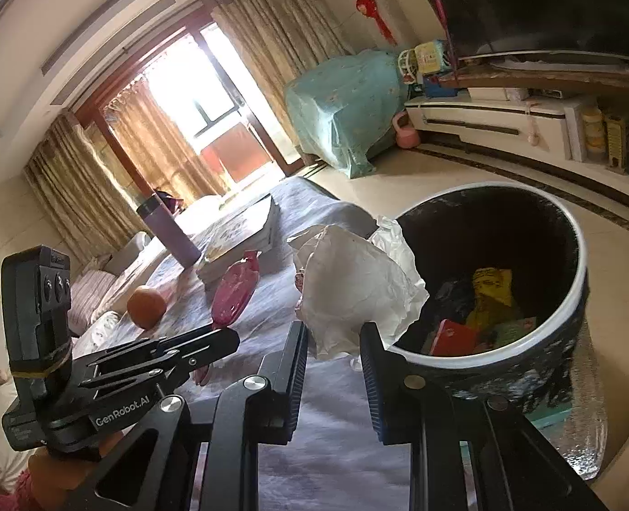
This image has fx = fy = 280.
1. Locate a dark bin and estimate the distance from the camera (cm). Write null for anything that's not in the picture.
(553,354), 11.0 cm
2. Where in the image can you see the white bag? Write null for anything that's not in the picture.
(352,290)
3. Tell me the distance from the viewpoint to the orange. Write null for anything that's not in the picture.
Close to 48.4 cm.
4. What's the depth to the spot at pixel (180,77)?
Looks like 262.5 cm.
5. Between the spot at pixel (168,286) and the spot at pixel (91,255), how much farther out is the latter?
Just about 155.4 cm.
